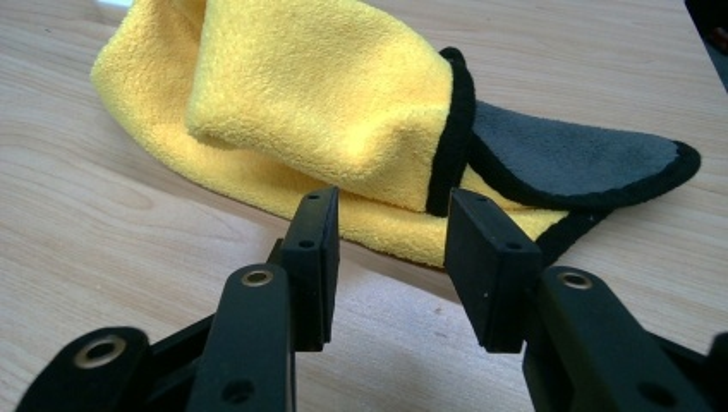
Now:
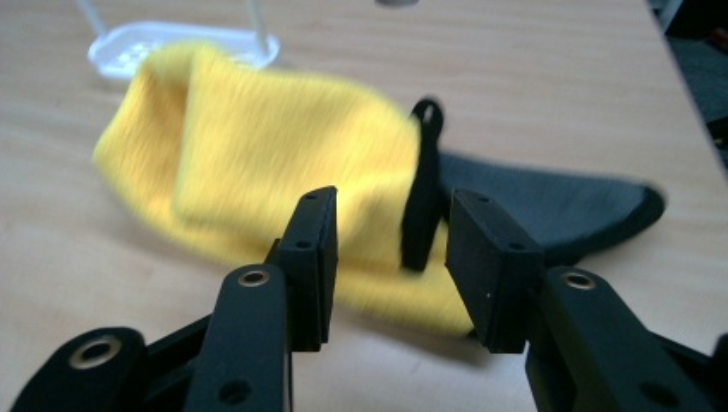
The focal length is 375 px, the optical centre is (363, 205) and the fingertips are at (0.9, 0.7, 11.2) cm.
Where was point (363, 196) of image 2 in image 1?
[394, 126]
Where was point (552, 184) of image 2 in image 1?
[582, 136]
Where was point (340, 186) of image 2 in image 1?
[368, 115]
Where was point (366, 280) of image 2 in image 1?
[389, 217]
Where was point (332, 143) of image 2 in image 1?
[361, 68]
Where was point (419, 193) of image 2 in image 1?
[452, 131]
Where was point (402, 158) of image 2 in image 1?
[435, 92]
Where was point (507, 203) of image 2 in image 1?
[535, 153]
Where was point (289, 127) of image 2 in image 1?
[317, 46]
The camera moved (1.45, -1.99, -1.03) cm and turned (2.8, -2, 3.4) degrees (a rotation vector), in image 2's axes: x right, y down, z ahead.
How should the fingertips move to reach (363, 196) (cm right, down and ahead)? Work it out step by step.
Match in image 1: (394, 126)
Lens distortion: small
Corrected for the turn = (394, 126) rotated by (-2.8, 2, -3.4) degrees = (403, 143)
Parallax in y = 143 - 196 = -53 px
Pixels from centre = 143 - 205 = -62 px
Depth = (focal length * move down - pixels from centre * move ahead) / parallax = (375 * (-1.99) - (-62) * (-1.03)) / (-53) = (-746.25 - 63.86) / (-53) = -810.11 / (-53) = 15.3 cm
Right of the camera = (x - centre x) * depth / focal length = (363 - 363) * 15.3 / 375 = 0.0 cm
Down from the camera = (y - centre y) * depth / focal length = (196 - 205) * 15.3 / 375 = -0.4 cm
From the fingertips = (right, down, depth) - fingertips = (0.0, -0.4, 15.3) - (0.9, 0.7, 11.2) = (-0.9, -1.1, 4.1) cm
If I closed now, would that point be between the fingertips? no
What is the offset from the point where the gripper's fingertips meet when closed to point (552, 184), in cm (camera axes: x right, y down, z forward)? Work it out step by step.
Match in image 1: (582, 136)
Lens distortion: small
Corrected for the turn = (582, 136) rotated by (-2.8, 2, -3.4) degrees = (594, 140)
Parallax in y = 140 - 184 = -44 px
Pixels from centre = 140 - 205 = -65 px
Depth = (focal length * move down - pixels from centre * move ahead) / parallax = (375 * (-1.99) - (-65) * (-1.03)) / (-44) = (-746.25 - 66.95) / (-44) = -813.2 / (-44) = 18.5 cm
Right of the camera = (x - centre x) * depth / focal length = (552 - 363) * 18.5 / 375 = 9.3 cm
Down from the camera = (y - centre y) * depth / focal length = (184 - 205) * 18.5 / 375 = -1.0 cm
From the fingertips = (right, down, depth) - fingertips = (9.3, -1.0, 18.5) - (0.9, 0.7, 11.2) = (8.4, -1.7, 7.3) cm
If I closed now, would that point be between the fingertips? no
